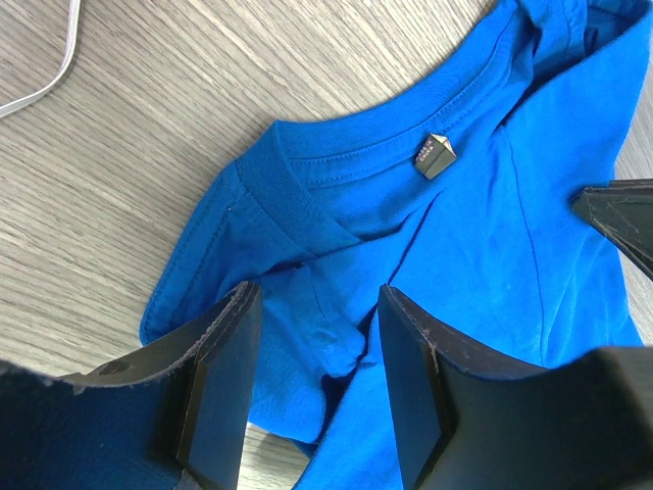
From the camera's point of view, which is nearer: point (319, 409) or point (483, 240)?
point (319, 409)
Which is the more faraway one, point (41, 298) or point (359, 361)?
point (359, 361)
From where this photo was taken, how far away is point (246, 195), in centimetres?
13.8 cm
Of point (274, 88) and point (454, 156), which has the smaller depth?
point (274, 88)
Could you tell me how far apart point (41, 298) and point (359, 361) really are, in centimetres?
11.7 cm
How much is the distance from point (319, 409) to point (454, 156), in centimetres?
12.2 cm
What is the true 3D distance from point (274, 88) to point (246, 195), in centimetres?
4.0 cm
